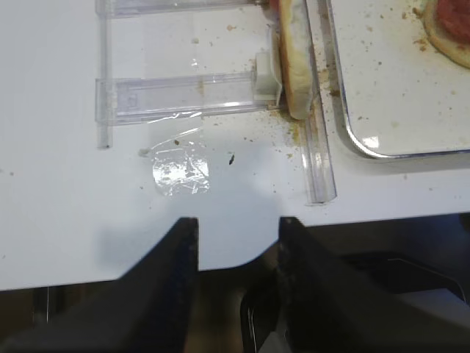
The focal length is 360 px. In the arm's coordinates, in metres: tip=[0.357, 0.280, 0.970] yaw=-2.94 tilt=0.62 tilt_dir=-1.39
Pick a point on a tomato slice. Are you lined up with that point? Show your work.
Tomato slice: pixel (452, 11)
Where the gripper would land if lowered straight down: (233, 246)
Error right in the image: about 0.177 m
Error up in the image: about 0.180 m
Image right, in the arm's axes = (cos(yaw), sin(yaw)) = (cos(-2.94), sin(-2.94)) = (-0.980, -0.200)
Image up, in the arm's axes = (-sin(yaw), cos(yaw)) = (0.200, -0.980)
Move = error right * image right + error up * image up = 0.177 * (-0.980, -0.200) + 0.180 * (0.200, -0.980) = (-0.137, -0.212) m
Goal = tip + move = (0.357, 0.280) + (-0.137, -0.212) = (0.220, 0.068) m
Distance to move = sqrt((-0.137)^2 + (-0.212)^2) = 0.252 m
Lined up (within 0.02 m)? 0.252 >= 0.02, so no
